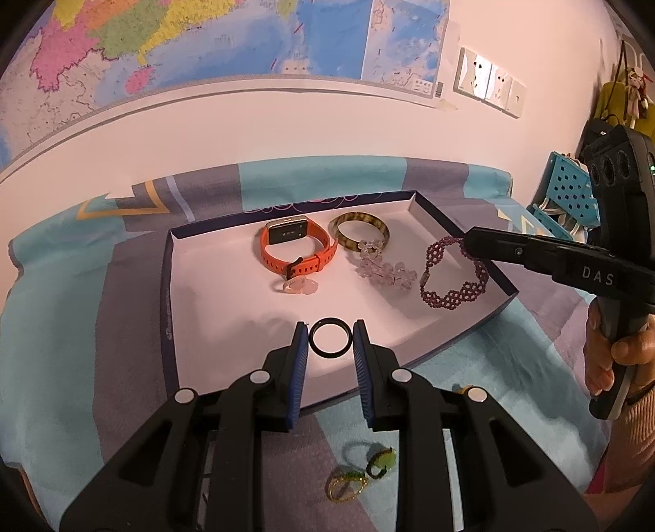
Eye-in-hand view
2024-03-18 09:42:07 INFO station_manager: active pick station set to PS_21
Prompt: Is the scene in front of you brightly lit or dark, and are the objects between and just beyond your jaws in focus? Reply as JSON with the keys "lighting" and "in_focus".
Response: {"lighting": "bright", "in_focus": true}

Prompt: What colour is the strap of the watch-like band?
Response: Orange-red

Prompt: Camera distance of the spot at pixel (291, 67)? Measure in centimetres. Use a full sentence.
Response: The distance between the lens and the spot at pixel (291, 67) is 22.8 centimetres.

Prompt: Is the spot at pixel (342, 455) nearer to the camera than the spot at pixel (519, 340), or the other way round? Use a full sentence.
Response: In this photo, of the spot at pixel (519, 340) and the spot at pixel (342, 455), the one closer to the camera is the spot at pixel (342, 455).

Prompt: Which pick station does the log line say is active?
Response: PS_21

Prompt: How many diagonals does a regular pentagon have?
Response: A regular pentagon has five diagonals.

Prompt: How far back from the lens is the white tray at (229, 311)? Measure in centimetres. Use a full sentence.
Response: The white tray at (229, 311) appears at a camera distance of 18.6 centimetres.

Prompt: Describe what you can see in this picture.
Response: Two black gripper jaws are positioned around a small black ring at a shallow white box holding a smartwatch-style band, bracelets and small accessories on striped fabric, with a map on the wall behind and a hand holding a black device at the right.

